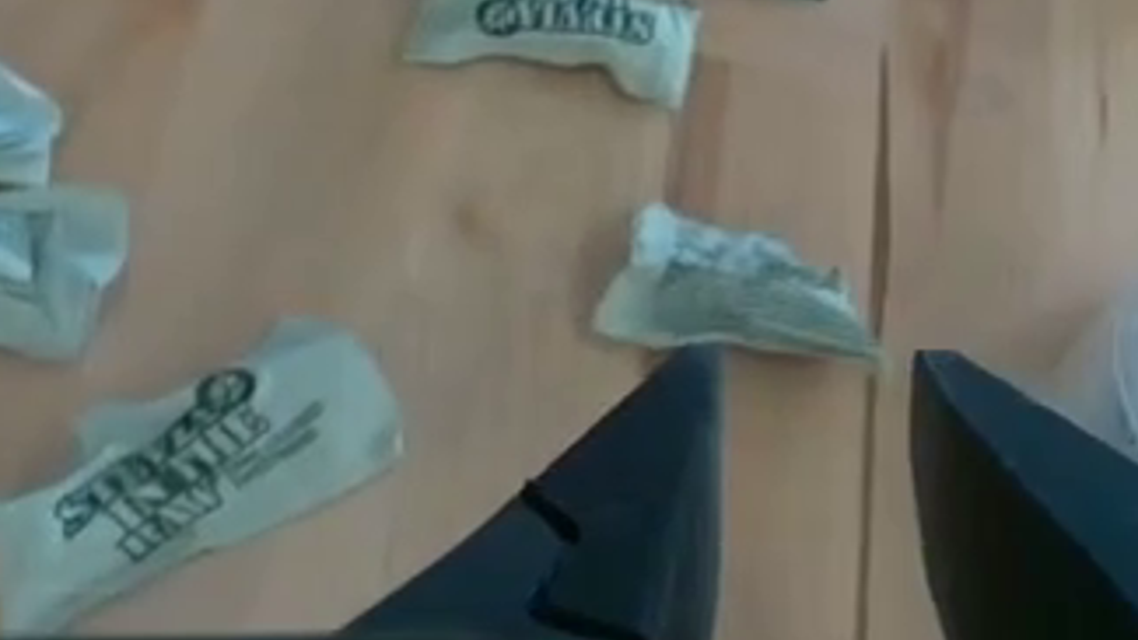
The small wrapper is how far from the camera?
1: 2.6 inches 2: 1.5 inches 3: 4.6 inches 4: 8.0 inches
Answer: 4
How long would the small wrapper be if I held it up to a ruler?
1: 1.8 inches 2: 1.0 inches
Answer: 1
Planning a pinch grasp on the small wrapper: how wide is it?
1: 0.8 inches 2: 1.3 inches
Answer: 1
